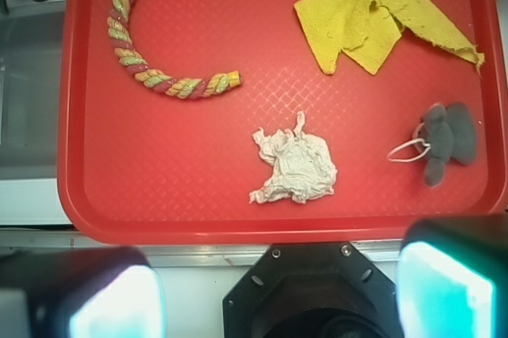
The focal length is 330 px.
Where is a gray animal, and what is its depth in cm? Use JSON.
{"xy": [445, 139], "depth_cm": 26.3}
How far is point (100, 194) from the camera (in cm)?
29.5
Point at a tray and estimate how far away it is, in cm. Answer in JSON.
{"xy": [181, 206], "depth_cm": 29.4}
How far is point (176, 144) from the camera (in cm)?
29.9
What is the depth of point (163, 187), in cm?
29.6
